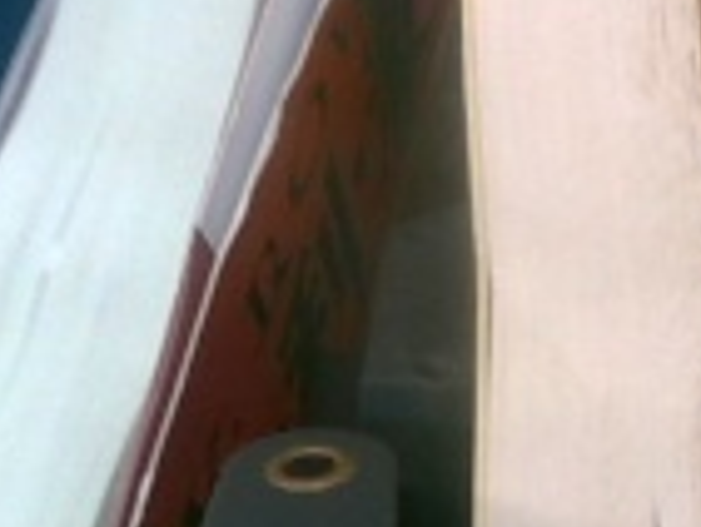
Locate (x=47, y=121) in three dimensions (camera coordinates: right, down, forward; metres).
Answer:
(-0.022, -0.011, 0.083)

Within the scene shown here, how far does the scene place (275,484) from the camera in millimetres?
72

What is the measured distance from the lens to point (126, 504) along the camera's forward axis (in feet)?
0.209

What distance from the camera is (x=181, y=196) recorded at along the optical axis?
3.14 inches

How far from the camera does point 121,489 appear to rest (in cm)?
7.1

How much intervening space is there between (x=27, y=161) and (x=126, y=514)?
3.0 centimetres

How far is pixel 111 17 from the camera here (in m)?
0.087

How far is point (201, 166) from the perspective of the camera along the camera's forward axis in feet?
0.265

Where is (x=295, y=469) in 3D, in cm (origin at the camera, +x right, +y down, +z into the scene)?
(-0.3, 1.4, 7.5)

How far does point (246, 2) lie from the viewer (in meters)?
0.088

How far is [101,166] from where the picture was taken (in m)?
0.081

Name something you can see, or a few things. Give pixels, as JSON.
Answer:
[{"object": "yellow book", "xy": [613, 241]}]
